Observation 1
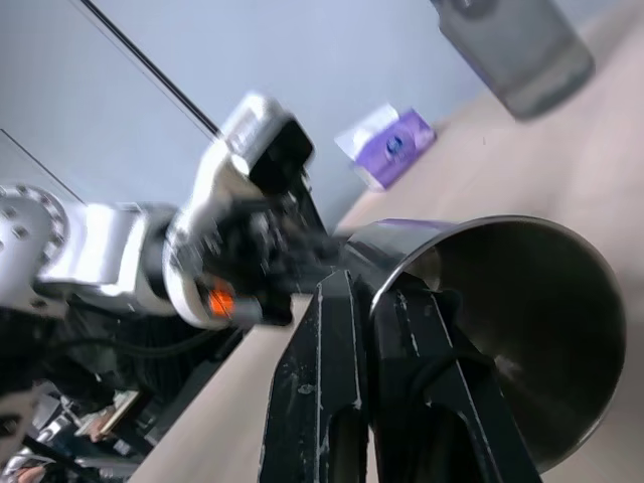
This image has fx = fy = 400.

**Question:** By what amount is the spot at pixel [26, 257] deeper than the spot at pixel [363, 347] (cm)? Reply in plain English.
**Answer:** 14.9 cm more distance.

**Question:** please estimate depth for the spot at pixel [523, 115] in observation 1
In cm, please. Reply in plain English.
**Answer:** I'd say 38.0 cm.

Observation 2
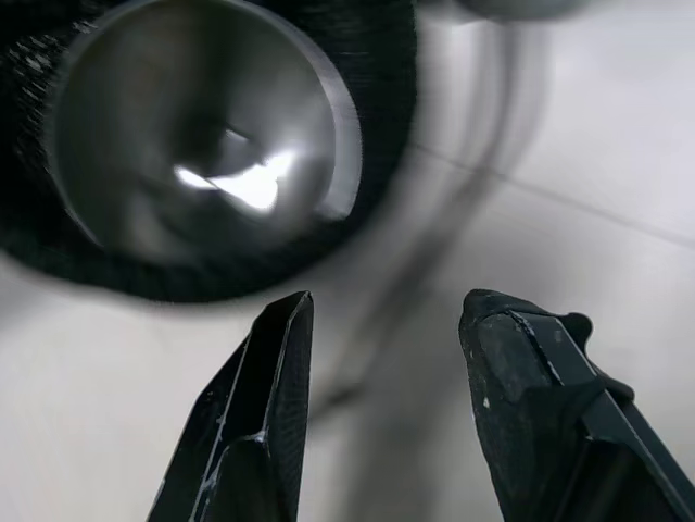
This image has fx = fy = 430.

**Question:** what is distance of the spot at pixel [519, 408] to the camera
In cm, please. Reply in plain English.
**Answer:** Depth: 6.6 cm.

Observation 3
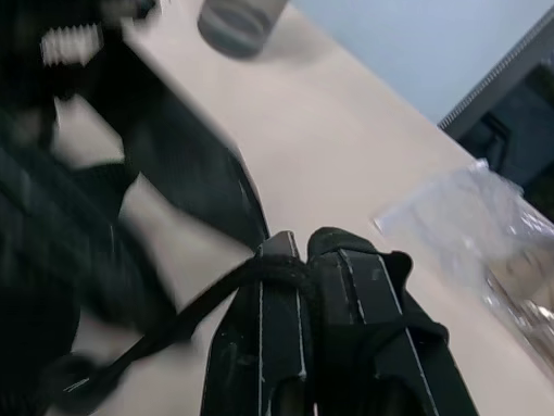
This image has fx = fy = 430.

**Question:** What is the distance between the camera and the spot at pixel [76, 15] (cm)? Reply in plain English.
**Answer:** Roughly 10.7 cm from the viewpoint.

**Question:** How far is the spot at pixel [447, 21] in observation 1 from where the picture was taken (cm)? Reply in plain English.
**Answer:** It's about 38.7 cm away.

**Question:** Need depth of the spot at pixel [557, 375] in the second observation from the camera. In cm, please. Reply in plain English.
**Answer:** Depth: 6.3 cm.

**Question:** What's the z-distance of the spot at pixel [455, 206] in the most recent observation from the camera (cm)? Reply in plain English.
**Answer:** Depth: 46.1 cm.

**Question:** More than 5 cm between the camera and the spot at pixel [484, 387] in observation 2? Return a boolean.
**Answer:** true

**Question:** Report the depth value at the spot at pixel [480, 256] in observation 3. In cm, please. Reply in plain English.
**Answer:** Its depth is about 43.7 cm.

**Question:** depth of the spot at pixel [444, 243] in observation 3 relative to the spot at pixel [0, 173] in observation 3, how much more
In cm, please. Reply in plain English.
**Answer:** By about 35.1 cm.

